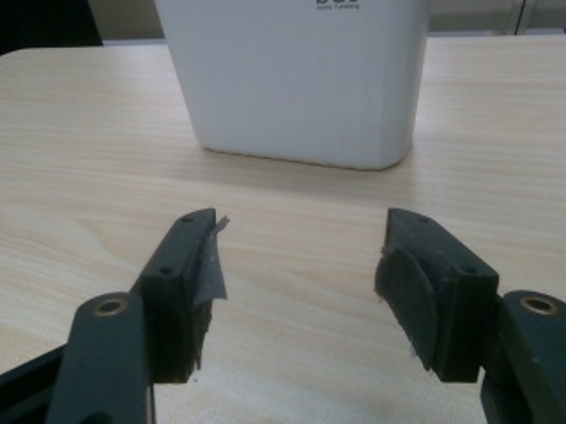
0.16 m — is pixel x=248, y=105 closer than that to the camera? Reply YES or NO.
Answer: NO.
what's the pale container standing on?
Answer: a light wooden table
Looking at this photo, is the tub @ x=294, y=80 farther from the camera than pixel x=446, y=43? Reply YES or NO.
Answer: NO.
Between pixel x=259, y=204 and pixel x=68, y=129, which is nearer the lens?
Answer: Pixel x=259, y=204.
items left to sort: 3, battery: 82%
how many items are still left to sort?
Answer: 3 items
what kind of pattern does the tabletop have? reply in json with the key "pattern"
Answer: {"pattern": "wood grain"}
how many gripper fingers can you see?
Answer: two fingers
